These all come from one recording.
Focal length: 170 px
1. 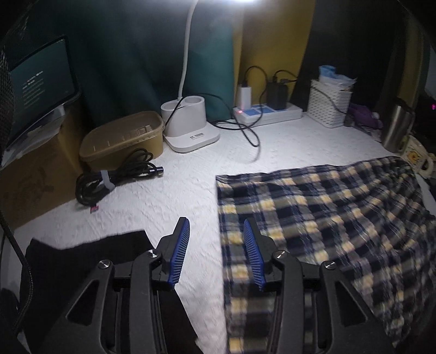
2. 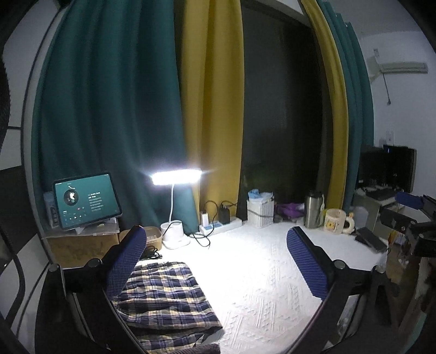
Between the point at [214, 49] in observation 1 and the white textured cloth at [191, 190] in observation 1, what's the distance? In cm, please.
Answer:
23.8 centimetres
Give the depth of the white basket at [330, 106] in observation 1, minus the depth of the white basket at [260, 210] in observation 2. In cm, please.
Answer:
-35.5 centimetres
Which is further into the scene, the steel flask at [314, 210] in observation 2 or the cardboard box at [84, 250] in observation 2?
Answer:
the steel flask
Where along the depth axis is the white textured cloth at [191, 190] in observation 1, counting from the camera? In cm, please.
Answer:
23.6 centimetres
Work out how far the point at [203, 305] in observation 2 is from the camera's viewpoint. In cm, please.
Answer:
31.2 centimetres
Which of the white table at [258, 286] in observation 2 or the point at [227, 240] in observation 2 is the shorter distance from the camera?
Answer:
the white table at [258, 286] in observation 2
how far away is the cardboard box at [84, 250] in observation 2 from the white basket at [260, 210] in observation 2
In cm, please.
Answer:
69.7 centimetres
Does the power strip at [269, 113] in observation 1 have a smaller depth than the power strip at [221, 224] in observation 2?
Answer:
yes
